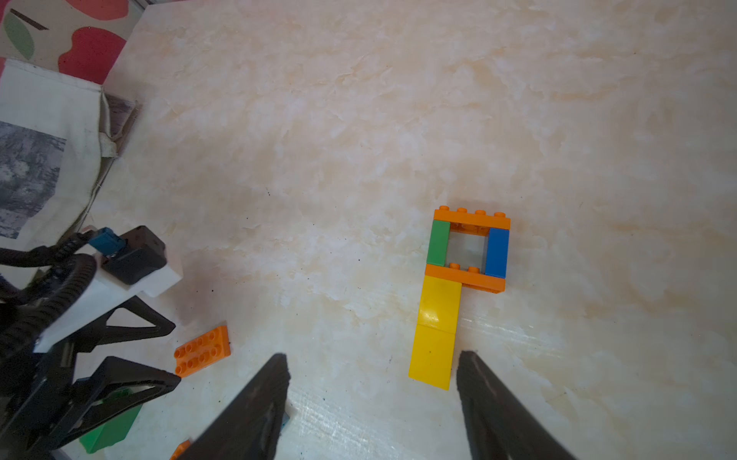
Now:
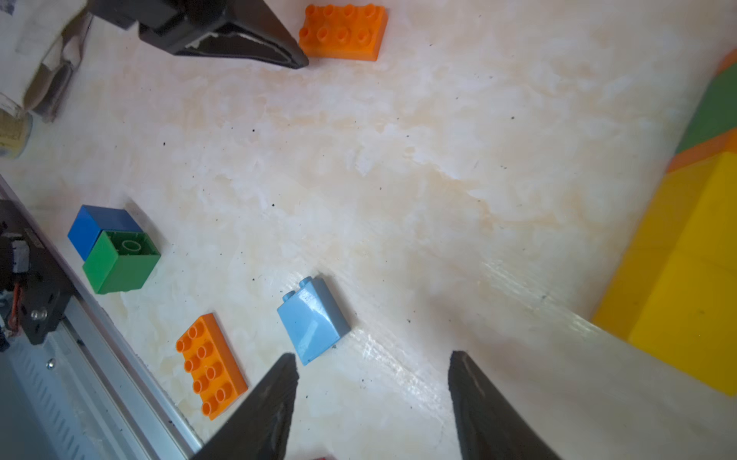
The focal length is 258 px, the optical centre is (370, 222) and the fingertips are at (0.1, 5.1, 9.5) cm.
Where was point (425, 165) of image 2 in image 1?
[319, 295]
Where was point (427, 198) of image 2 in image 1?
[323, 315]
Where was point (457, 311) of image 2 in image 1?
[349, 382]
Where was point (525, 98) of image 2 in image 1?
[363, 248]
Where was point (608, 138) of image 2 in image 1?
[402, 264]
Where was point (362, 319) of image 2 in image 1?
[296, 407]
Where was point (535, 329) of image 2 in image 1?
[389, 381]
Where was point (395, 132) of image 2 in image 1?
[301, 277]
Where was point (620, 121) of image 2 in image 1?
[405, 254]
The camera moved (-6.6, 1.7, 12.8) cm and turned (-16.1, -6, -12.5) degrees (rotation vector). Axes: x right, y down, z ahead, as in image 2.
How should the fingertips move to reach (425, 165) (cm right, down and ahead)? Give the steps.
Match in image 1: (319, 295)
Lens distortion: small
With the camera's turn undone = (319, 295) rotated by (16.1, 6, 12.5) degrees = (342, 211)
Shift in x = 342 − 425 = -83 px
Pixels from centre = 342 − 370 = -28 px
Depth = (focal length × move right − pixels from centre × move ahead) ÷ shift = (258 × (-6.6) − (-28) × 12.8) ÷ (-83) = (-1702.8 − (-358.4)) ÷ (-83) = -1344.4 ÷ (-83) = 16.2 cm
Right of the camera ≈ 3.5 cm
Down from the camera ≈ -3.3 cm
Offset = (right, down, depth) − fingertips = (3.5, -3.3, 16.2) − (0.1, 5.1, 9.5) = (3.4, -8.4, 6.7) cm
Is that point where the fingertips would close? no
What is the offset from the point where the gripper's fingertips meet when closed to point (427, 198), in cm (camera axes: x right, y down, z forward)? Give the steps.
Match in image 1: (323, 315)
Lens distortion: small
With the camera's turn undone = (323, 315) rotated by (16.1, 6, 12.5) degrees = (342, 230)
Shift in x = 342 − 427 = -85 px
Pixels from centre = 342 − 370 = -28 px
Depth = (focal length × move right − pixels from centre × move ahead) ÷ shift = (258 × (-6.6) − (-28) × 12.8) ÷ (-85) = (-1702.8 − (-358.4)) ÷ (-85) = -1344.4 ÷ (-85) = 15.8 cm
Right of the camera ≈ 3.5 cm
Down from the camera ≈ -1.3 cm
Offset = (right, down, depth) − fingertips = (3.5, -1.3, 15.8) − (0.1, 5.1, 9.5) = (3.4, -6.4, 6.3) cm
Is that point where the fingertips would close? no
